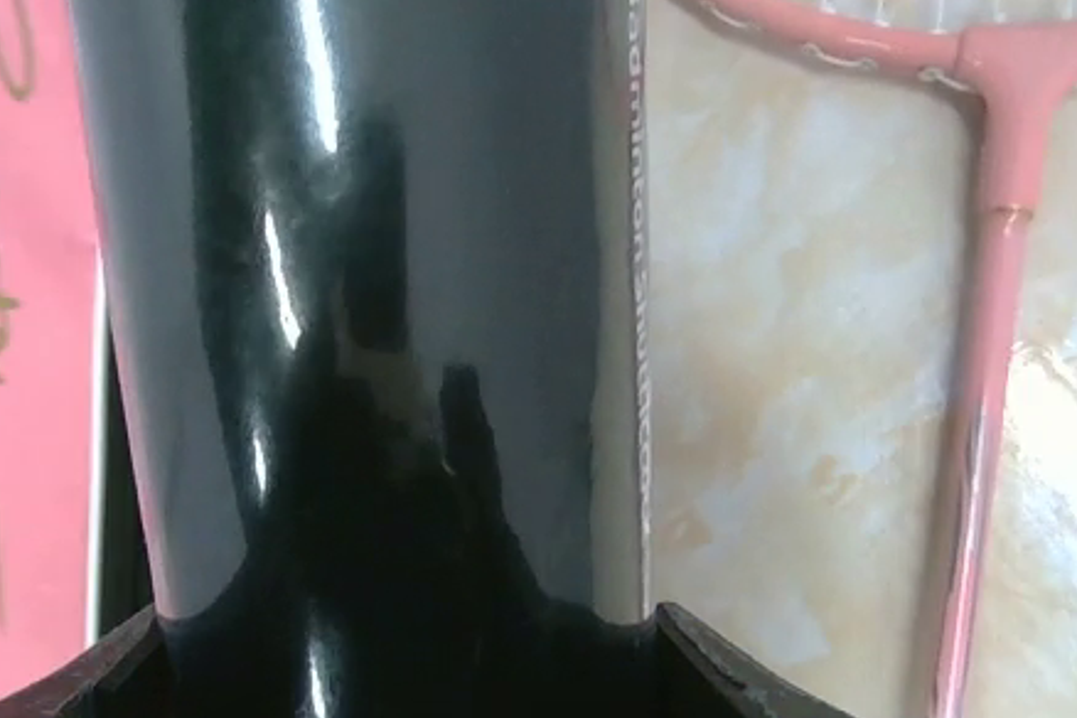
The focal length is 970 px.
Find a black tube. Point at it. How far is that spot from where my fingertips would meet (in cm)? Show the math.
Where the fingertips would meet: at (427, 623), depth ~ 14.9 cm
Black tube: at (367, 102), depth ~ 8.2 cm
Ahead = object depth - fingertip depth = 8.2 - 14.9 = -6.7 cm
Right of the fingertips ~ -0.4 cm
Down from the fingertips ~ -5.3 cm
Distance = sqrt(ahead**2 + right**2 + down**2) = sqrt((-6.7)**2 + (-0.4)**2 + (-5.3)**2) = 8.6 cm
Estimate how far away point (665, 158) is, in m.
0.191
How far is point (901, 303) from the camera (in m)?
0.176
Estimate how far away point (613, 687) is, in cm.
10.7
